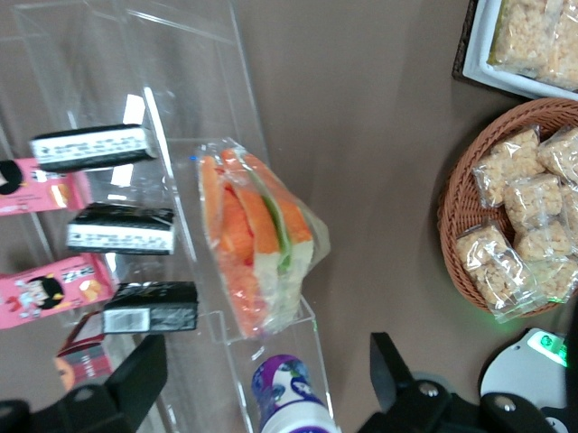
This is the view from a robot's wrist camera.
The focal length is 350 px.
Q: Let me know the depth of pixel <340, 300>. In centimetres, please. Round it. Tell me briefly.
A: Pixel <340, 300> has a depth from the camera of 47 centimetres.
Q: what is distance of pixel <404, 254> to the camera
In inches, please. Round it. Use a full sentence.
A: From where the picture was taken, pixel <404, 254> is about 19 inches away.
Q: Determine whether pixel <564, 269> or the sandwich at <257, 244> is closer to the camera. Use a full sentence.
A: In the depth comparison of pixel <564, 269> and the sandwich at <257, 244>, the closer one is the sandwich at <257, 244>.
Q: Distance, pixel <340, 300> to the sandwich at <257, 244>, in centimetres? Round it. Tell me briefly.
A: Pixel <340, 300> and the sandwich at <257, 244> are 32 centimetres apart.
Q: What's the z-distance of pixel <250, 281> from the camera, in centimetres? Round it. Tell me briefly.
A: Looking through the camera, pixel <250, 281> is about 20 centimetres away.
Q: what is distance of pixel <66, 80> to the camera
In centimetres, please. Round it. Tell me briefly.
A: Along the camera's viewing axis, pixel <66, 80> is 36 centimetres out.
